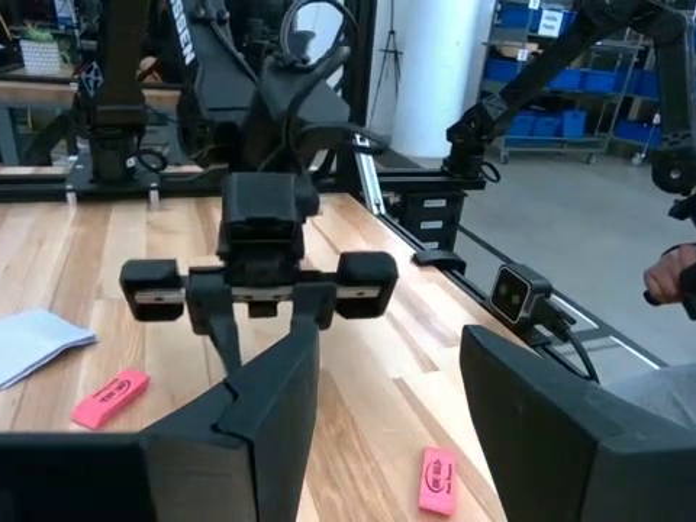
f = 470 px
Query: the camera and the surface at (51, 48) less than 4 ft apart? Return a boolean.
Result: False
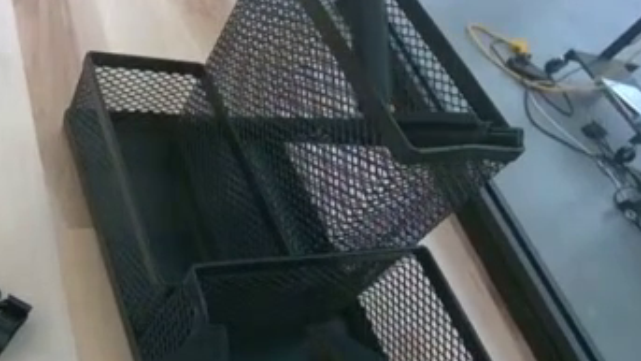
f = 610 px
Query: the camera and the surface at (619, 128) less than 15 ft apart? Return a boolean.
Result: True
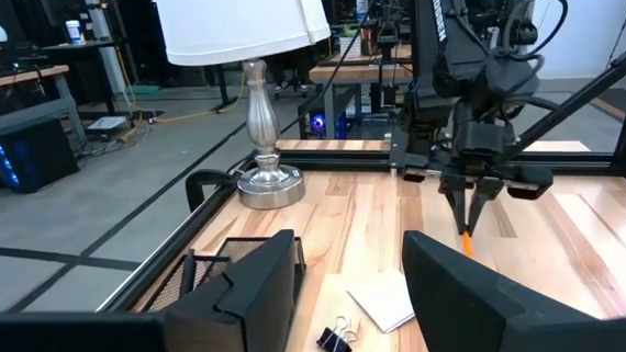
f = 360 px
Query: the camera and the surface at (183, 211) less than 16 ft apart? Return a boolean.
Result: True
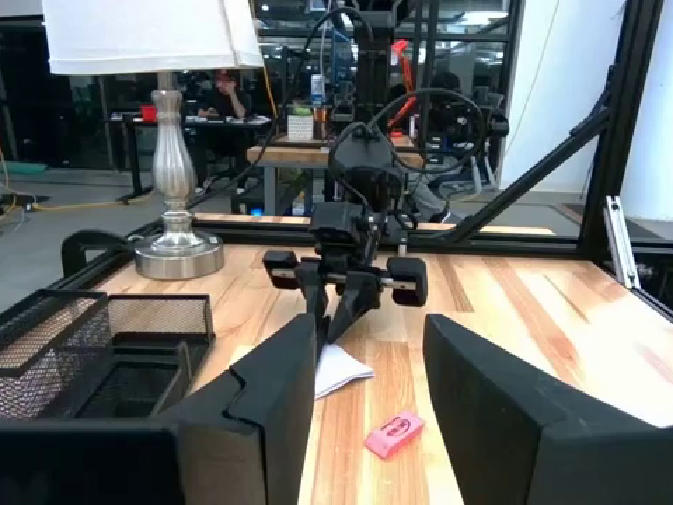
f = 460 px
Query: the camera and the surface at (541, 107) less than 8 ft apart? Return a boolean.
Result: False
